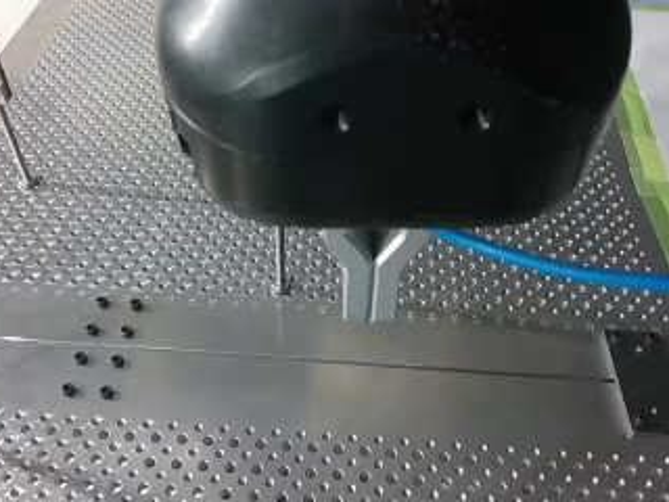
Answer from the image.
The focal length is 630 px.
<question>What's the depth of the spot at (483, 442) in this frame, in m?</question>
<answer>Somewhere near 0.493 m.</answer>
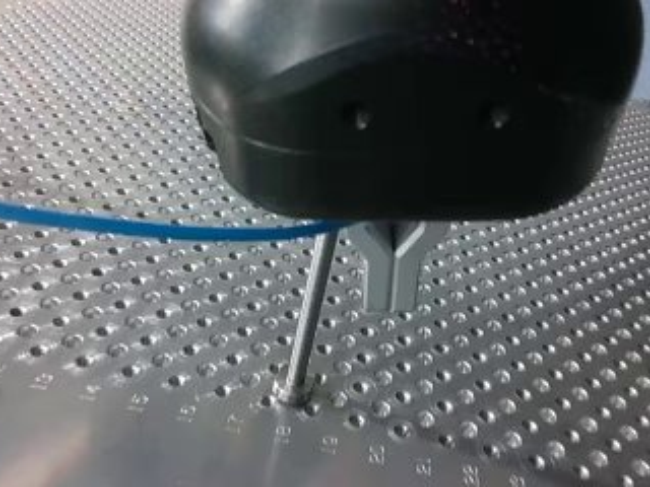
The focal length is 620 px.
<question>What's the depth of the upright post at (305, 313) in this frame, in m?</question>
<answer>Somewhere near 0.249 m.</answer>
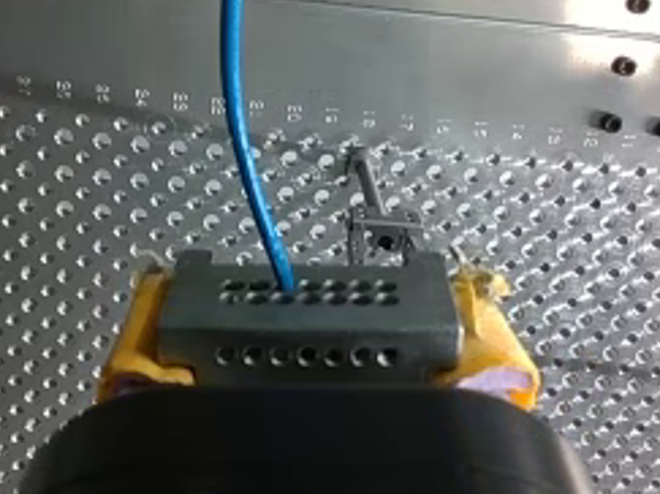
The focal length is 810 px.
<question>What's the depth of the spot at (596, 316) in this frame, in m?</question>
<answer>Somewhere near 0.481 m.</answer>
